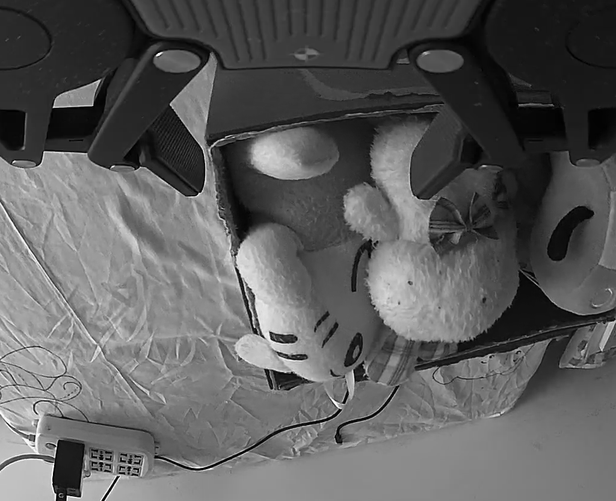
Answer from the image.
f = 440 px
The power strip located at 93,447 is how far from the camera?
19.3 inches.
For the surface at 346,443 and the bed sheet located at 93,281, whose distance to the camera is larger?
The surface at 346,443.
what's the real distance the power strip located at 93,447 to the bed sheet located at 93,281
10.4 inches.
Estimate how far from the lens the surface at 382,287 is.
8.4 inches.
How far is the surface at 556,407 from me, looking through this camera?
25.8 inches.
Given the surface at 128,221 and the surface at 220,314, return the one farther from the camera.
The surface at 220,314.
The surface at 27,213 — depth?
12.6 inches.
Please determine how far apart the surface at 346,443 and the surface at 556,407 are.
14.9 inches.
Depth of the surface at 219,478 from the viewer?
24.4 inches.
